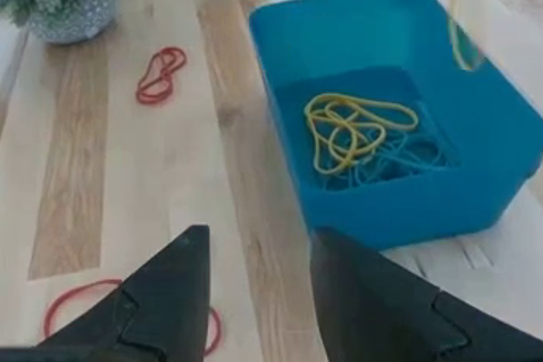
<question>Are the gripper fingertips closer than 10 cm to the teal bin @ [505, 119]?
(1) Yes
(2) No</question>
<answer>2</answer>
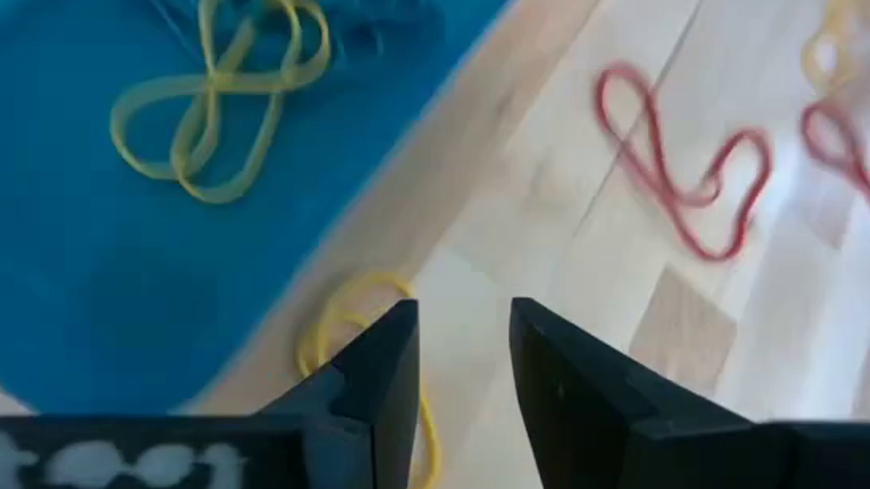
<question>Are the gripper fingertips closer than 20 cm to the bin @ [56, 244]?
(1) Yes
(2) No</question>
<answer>1</answer>
